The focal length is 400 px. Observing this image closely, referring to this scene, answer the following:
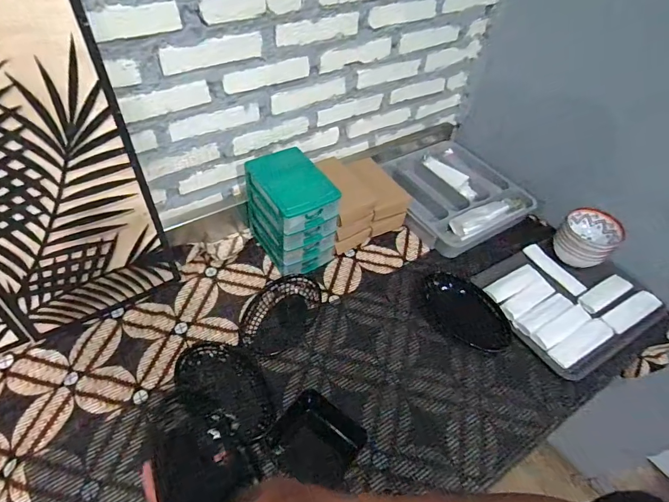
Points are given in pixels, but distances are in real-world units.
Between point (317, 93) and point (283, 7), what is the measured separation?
0.629 feet

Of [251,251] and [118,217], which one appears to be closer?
[118,217]

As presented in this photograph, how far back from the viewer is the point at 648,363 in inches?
39.00

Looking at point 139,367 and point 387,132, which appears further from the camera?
point 387,132

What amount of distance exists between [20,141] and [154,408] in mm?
475

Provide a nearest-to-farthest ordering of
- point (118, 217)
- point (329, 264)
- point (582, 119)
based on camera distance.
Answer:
point (118, 217) → point (329, 264) → point (582, 119)

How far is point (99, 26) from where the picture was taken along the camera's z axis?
57.1cm

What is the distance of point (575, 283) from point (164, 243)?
91.4 cm

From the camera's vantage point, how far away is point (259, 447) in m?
0.654

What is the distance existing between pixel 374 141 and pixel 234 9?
1.672ft

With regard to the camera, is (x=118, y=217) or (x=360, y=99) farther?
(x=360, y=99)

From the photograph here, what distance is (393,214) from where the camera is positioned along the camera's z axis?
102.2 cm

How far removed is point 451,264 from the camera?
933 mm

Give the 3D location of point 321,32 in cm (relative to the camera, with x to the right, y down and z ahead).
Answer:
(-2.8, -43.2, 79.8)

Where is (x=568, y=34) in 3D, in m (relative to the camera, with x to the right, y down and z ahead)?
(0.587, -0.545, 1.051)

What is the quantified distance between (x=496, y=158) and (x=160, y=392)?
4.651 ft

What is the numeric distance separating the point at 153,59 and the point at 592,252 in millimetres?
950

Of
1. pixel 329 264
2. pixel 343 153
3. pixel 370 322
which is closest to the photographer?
pixel 370 322

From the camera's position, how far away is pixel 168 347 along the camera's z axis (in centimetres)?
76.0

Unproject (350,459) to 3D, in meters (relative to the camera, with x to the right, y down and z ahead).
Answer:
(0.026, 0.346, 0.650)

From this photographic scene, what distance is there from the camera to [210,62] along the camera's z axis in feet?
2.315

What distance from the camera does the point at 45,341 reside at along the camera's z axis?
739mm

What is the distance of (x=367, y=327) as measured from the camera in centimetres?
83.1
